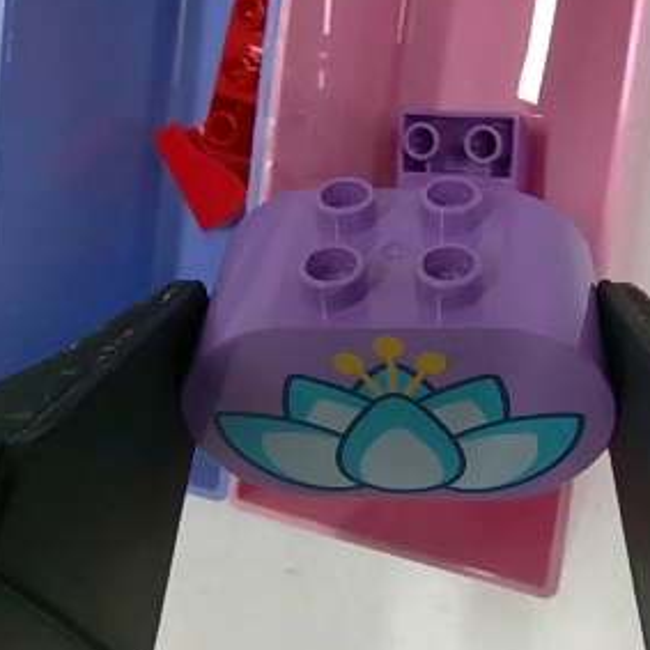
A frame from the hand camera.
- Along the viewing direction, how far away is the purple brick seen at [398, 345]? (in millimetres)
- 121 mm
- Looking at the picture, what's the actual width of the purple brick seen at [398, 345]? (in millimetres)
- 55 mm
